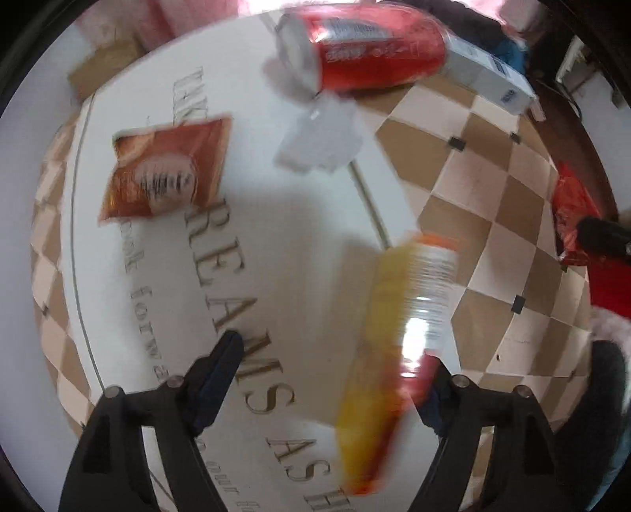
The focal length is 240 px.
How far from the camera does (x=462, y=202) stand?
0.399 feet

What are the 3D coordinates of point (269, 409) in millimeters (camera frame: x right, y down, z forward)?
(-24, 70, 102)

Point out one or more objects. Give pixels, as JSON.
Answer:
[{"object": "yellow packet", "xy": [394, 338]}]

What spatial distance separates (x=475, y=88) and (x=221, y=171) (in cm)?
20.9

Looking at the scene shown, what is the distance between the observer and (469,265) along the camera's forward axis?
118 millimetres

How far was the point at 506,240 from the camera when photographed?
0.12 m

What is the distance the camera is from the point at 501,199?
0.402 feet

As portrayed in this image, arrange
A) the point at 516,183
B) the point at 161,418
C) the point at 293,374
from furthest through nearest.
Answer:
the point at 516,183 > the point at 293,374 > the point at 161,418

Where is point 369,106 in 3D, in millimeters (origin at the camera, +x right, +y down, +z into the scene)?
(33, -103, 127)

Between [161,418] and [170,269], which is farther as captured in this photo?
[170,269]

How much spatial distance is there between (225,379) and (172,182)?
0.10 meters

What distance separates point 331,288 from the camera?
4.30 inches

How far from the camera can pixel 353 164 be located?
4.80 inches

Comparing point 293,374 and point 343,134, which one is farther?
point 343,134

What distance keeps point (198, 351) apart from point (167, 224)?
73 millimetres

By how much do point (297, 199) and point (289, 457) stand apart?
13.8 centimetres

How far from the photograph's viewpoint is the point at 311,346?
10.5 centimetres

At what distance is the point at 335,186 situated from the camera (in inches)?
4.72
